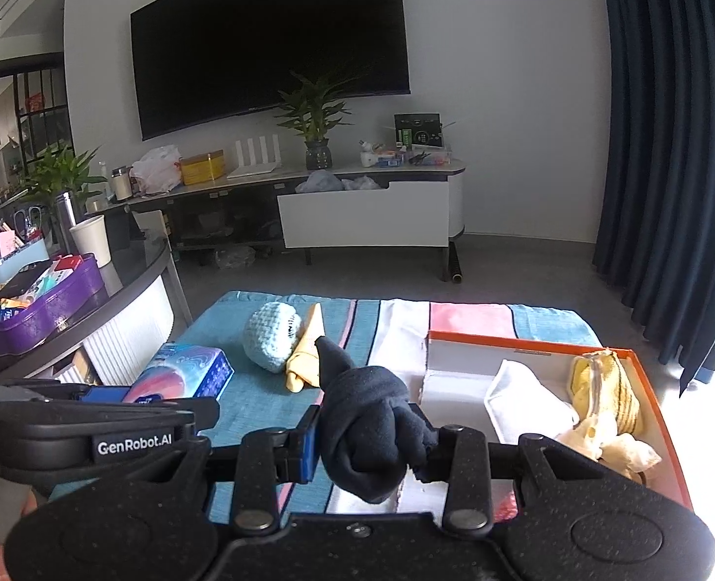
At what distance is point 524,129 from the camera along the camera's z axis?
1349mm

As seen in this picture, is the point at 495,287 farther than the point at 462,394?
Yes

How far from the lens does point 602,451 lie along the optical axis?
0.703 ft

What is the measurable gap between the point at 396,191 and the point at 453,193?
211mm

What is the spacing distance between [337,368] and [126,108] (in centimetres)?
218.9

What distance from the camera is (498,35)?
117.5cm

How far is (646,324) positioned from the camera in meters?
0.953

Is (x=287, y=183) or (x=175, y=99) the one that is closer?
(x=287, y=183)

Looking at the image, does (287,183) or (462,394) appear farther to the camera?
(287,183)

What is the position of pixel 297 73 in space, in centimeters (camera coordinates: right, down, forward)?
(-23.1, -84.4, 122.3)

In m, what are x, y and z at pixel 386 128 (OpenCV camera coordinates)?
(0.122, -0.697, 1.461)

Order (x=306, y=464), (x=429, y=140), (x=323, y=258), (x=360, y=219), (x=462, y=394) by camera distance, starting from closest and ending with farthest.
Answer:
(x=306, y=464)
(x=462, y=394)
(x=360, y=219)
(x=429, y=140)
(x=323, y=258)

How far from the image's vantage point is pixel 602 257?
1318mm

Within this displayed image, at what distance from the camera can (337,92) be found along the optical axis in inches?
51.99

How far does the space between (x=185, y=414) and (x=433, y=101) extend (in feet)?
5.098

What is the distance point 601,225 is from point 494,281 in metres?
0.585

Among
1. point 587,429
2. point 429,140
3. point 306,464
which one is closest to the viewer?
point 306,464

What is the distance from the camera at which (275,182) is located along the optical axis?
1.346 metres

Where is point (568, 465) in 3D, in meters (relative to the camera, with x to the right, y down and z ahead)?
(0.051, 0.040, 0.069)

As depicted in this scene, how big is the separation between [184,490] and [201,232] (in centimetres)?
169.7

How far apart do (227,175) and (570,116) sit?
5.186ft

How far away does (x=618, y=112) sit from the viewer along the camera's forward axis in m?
1.049

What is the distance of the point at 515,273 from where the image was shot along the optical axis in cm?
141.3
